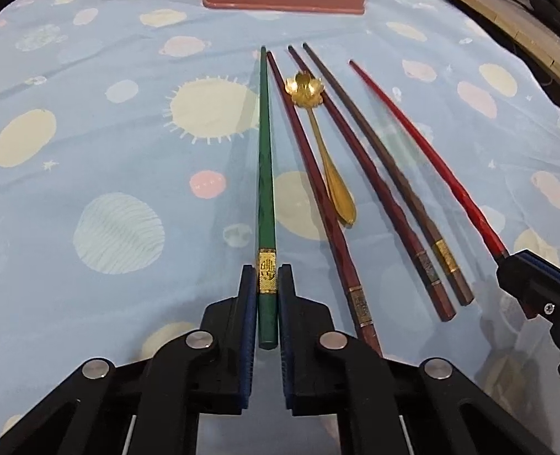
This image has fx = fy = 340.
The range from the camera to the spot at (461, 259) is 0.177 m.
The straight-line distance between the spot at (461, 259) and the spot at (124, 110) is 0.230 m.
The photo places the spot at (400, 159) at a depth of 0.209 m.
Relative to the camera, the spot at (428, 349) sits at a depth of 0.149 m.
Measured from the camera, the spot at (204, 87) is 0.217 m away.
Measured in 3D, the distance from the spot at (204, 87) to the spot at (261, 416) is 0.203 m.
Weighing the spot at (472, 125) against the spot at (124, 110) for camera distance, the nearer is the spot at (124, 110).
